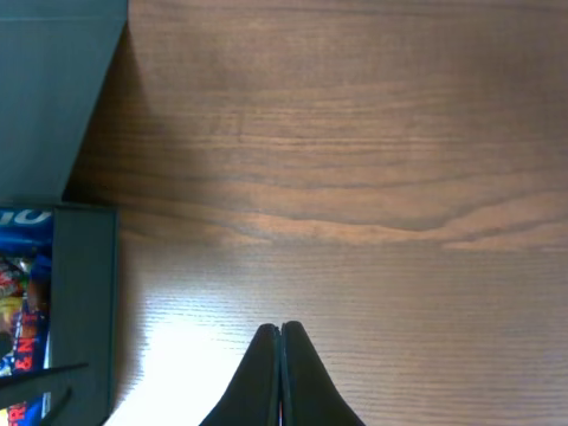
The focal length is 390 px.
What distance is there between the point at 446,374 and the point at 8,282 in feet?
1.118

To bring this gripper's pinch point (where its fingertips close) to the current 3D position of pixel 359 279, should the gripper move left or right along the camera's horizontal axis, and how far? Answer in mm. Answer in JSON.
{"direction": "right", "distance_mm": 64}

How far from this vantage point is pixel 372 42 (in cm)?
31.7

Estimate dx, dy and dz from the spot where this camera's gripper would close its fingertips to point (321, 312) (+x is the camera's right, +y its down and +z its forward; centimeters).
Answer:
(3.3, 4.8, 22.2)

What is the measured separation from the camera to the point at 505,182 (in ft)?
1.019

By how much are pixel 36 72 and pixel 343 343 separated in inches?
13.00

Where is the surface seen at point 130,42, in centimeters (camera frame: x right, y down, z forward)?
(-13.3, -14.8, 32.7)

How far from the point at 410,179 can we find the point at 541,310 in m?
0.147

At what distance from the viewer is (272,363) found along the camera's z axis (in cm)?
7.1

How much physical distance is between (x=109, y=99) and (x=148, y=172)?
0.073 m

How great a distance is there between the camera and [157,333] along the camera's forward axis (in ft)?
1.060

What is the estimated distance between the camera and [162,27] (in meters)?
0.326

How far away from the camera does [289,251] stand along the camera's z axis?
319mm

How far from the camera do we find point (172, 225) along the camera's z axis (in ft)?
1.062

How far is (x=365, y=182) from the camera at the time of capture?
0.316 m

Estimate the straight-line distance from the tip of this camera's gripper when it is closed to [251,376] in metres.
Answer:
0.030

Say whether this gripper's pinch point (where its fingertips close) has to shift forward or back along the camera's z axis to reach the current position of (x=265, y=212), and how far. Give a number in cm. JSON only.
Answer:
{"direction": "forward", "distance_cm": 22.5}

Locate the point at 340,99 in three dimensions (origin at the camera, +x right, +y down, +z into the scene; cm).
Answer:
(4.6, -9.3, 31.8)

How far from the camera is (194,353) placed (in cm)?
32.1

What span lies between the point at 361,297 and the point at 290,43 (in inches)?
8.63

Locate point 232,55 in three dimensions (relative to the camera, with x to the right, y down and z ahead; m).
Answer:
(-0.044, -0.134, 0.323)

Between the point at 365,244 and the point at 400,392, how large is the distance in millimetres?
123
